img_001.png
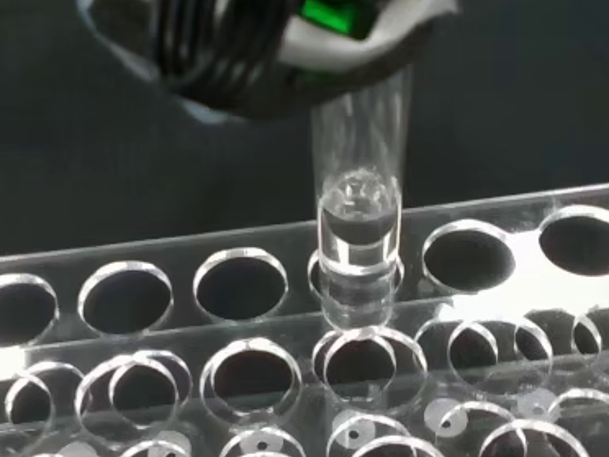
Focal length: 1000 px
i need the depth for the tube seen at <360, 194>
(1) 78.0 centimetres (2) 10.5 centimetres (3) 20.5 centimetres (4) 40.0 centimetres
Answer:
(3) 20.5 centimetres
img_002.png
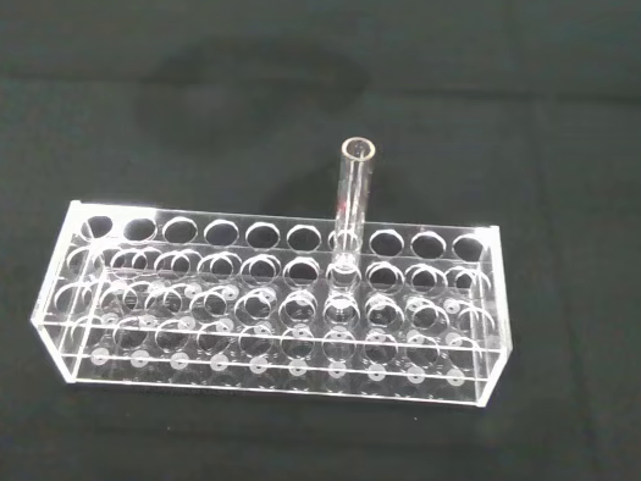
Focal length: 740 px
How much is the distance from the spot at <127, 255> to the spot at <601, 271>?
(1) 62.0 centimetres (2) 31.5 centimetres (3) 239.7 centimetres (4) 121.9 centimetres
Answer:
(2) 31.5 centimetres
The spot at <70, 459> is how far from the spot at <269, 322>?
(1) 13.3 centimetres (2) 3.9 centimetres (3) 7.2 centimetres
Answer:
(1) 13.3 centimetres
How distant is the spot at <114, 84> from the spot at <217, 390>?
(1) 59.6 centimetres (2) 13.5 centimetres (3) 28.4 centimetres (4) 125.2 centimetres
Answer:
(3) 28.4 centimetres
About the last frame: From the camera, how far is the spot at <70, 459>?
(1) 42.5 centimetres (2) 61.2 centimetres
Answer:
(1) 42.5 centimetres
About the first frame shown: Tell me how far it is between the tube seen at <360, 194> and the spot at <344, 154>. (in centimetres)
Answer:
1.0 centimetres
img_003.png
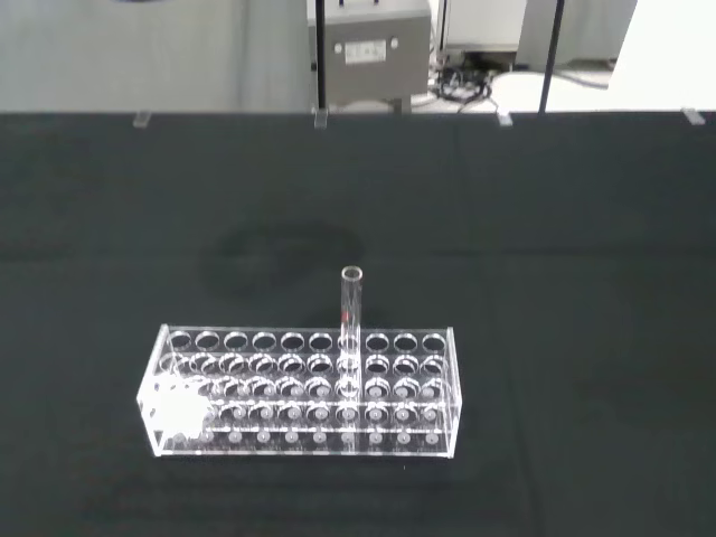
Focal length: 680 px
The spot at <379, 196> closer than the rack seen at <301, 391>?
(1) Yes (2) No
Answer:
(2) No
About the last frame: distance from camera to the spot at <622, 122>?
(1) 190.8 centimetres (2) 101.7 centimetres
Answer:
(2) 101.7 centimetres
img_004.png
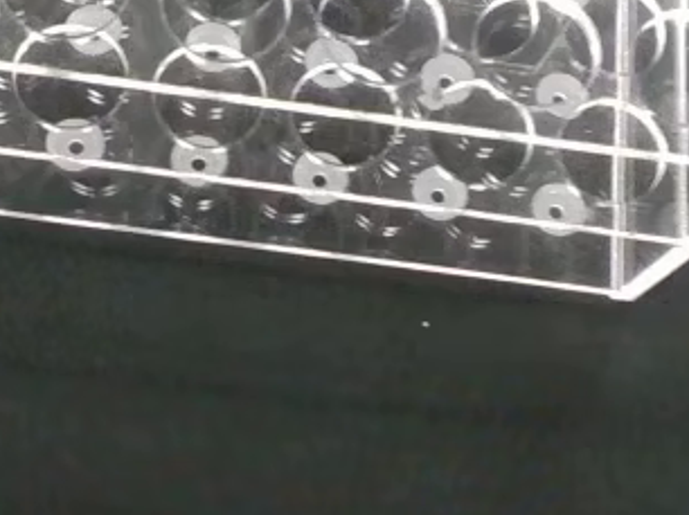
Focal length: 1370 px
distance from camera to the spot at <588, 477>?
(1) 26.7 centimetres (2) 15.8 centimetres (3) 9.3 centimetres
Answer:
(1) 26.7 centimetres
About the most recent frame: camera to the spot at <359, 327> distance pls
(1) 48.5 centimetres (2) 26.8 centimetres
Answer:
(2) 26.8 centimetres
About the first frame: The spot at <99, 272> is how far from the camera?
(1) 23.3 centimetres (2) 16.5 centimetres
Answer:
(1) 23.3 centimetres
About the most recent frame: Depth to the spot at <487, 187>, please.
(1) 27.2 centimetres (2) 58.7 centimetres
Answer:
(1) 27.2 centimetres
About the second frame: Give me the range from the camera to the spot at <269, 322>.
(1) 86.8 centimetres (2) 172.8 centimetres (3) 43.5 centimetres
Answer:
(3) 43.5 centimetres
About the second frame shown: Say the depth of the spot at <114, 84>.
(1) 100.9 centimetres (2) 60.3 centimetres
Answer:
(2) 60.3 centimetres
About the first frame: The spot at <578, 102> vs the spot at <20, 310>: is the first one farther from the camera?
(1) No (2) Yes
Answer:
(2) Yes
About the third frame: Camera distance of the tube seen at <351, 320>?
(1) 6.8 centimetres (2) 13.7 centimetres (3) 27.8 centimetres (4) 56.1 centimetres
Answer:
(4) 56.1 centimetres
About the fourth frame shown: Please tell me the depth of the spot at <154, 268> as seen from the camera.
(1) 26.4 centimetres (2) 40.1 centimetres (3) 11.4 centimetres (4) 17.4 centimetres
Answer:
(1) 26.4 centimetres
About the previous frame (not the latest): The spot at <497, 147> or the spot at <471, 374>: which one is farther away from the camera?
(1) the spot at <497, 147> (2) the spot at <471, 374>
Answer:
(1) the spot at <497, 147>
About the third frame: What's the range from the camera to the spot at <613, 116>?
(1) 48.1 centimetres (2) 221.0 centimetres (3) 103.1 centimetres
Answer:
(3) 103.1 centimetres
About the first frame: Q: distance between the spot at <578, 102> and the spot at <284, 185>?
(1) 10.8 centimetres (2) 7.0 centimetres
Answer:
(1) 10.8 centimetres
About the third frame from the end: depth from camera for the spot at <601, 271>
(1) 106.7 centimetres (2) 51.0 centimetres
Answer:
(2) 51.0 centimetres
